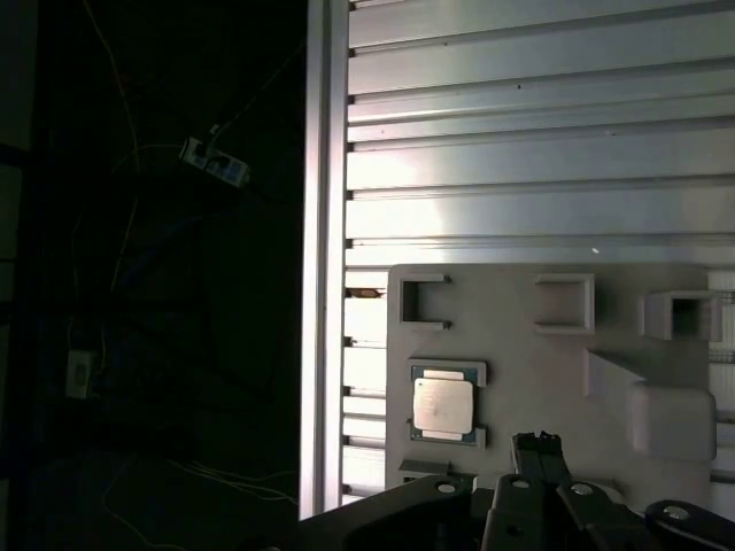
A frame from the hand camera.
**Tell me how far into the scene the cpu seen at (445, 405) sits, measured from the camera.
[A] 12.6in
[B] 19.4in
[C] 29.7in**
A

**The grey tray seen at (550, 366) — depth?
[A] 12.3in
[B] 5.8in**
A

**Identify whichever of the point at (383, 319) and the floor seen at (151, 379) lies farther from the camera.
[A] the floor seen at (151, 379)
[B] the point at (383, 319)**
A

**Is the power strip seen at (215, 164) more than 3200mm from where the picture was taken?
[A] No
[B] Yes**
A

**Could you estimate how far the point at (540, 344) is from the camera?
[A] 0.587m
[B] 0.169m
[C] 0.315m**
C

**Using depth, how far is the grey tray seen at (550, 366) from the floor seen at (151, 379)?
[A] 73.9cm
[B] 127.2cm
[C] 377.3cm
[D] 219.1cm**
B

